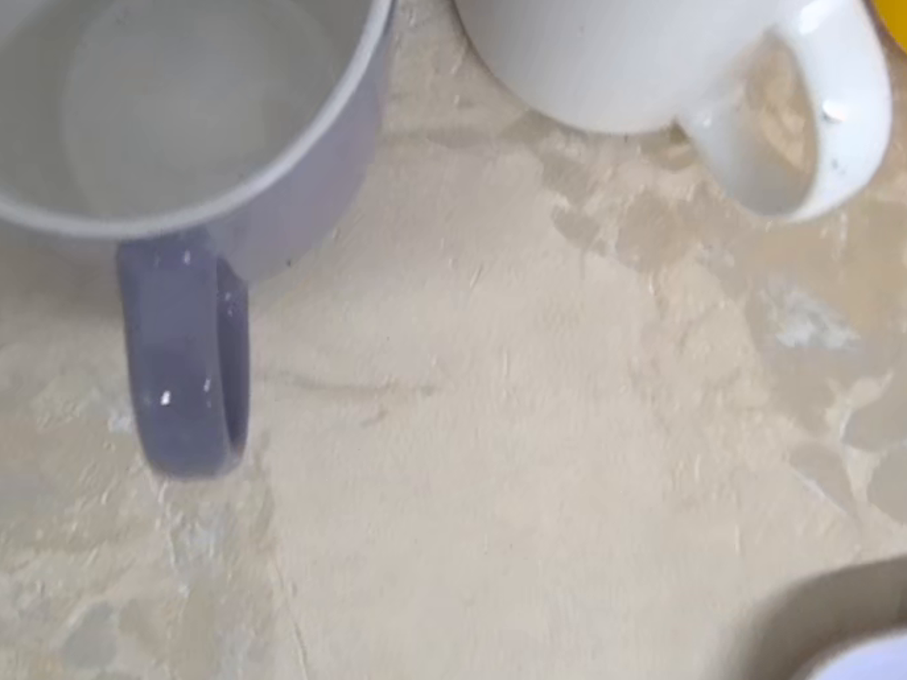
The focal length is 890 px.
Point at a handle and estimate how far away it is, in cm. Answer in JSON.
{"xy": [182, 288], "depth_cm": 14.2}
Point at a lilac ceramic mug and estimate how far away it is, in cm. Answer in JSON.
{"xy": [103, 79], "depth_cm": 22.0}
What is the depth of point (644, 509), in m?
0.218
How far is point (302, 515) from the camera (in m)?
0.215
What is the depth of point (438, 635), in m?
0.215
